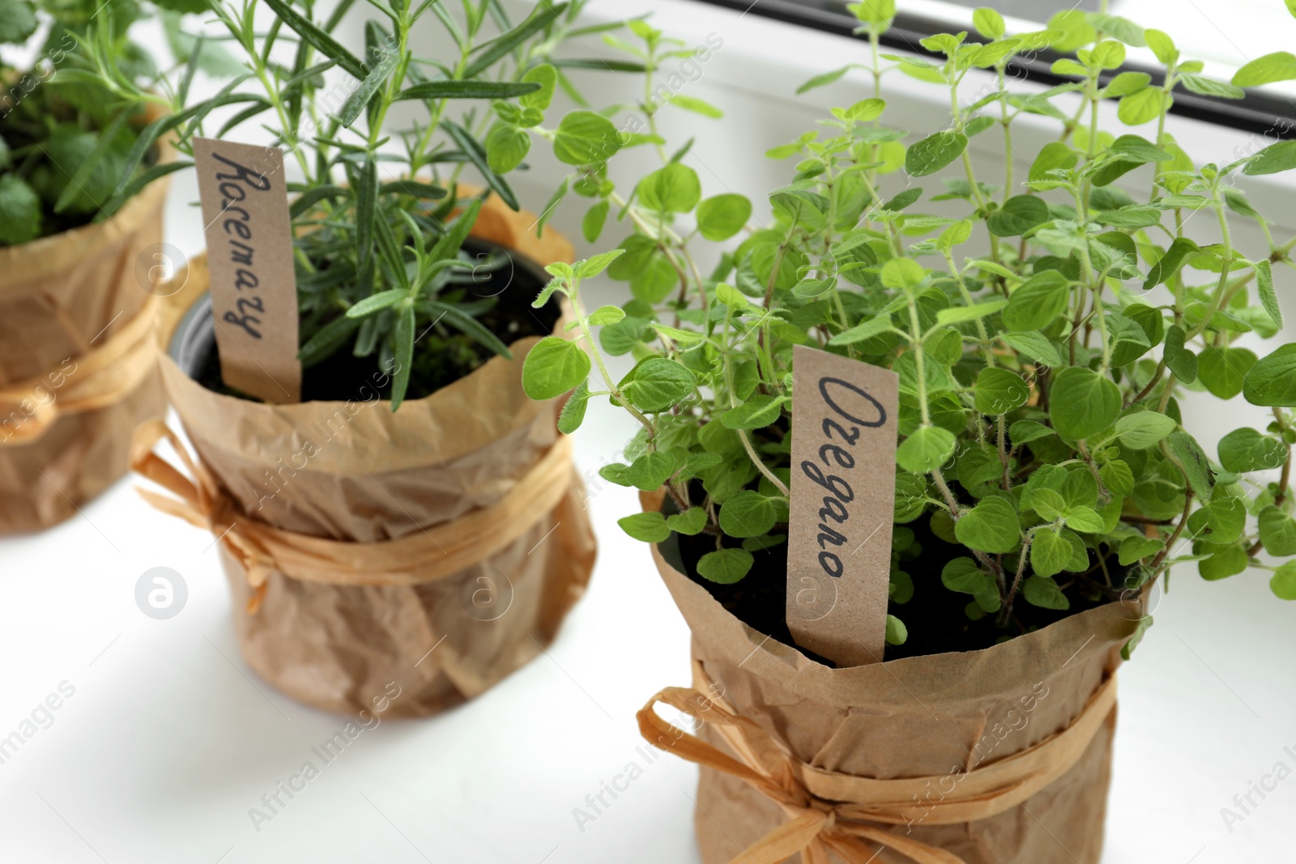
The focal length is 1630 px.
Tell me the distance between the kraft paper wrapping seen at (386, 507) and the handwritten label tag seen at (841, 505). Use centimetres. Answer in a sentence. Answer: The kraft paper wrapping seen at (386, 507) and the handwritten label tag seen at (841, 505) sit about 15.2 centimetres from each other.
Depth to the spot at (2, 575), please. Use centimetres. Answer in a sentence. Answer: Along the camera's viewing axis, the spot at (2, 575) is 55.2 centimetres out.
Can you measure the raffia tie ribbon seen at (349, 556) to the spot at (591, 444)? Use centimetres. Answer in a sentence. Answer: The spot at (591, 444) lies at a distance from the raffia tie ribbon seen at (349, 556) of about 13.6 centimetres.
